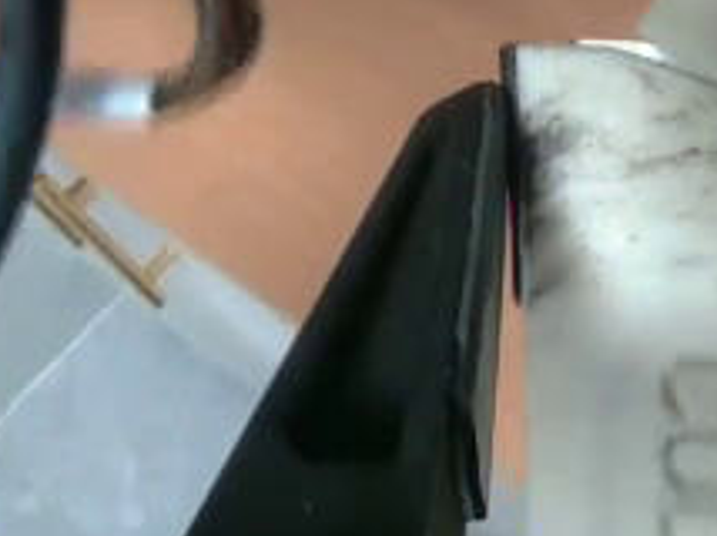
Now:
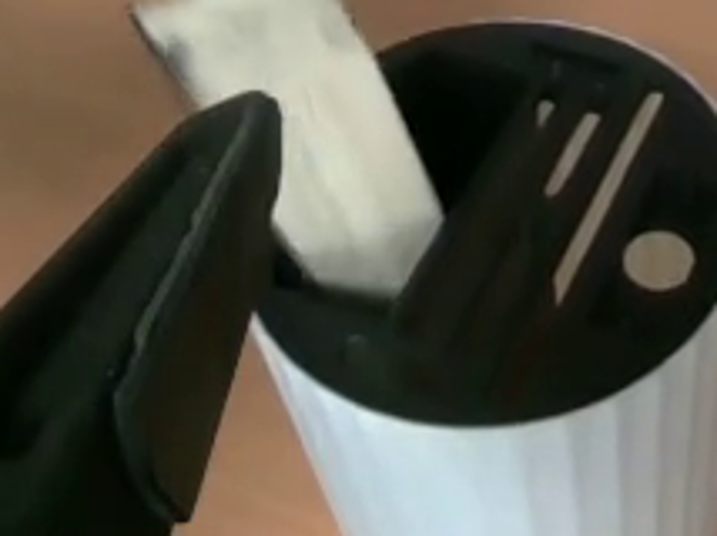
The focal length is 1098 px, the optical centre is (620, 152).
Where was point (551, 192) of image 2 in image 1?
out of view
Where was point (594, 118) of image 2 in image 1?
out of view
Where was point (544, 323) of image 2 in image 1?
out of view
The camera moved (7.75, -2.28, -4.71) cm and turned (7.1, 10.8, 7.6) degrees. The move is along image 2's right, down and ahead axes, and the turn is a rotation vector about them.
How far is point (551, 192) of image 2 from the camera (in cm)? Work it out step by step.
Match in image 1: out of view, so can't triangulate
Depth ≈ 30.7 cm
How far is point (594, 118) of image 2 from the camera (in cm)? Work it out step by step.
Match in image 1: out of view, so can't triangulate
Depth ≈ 32.4 cm
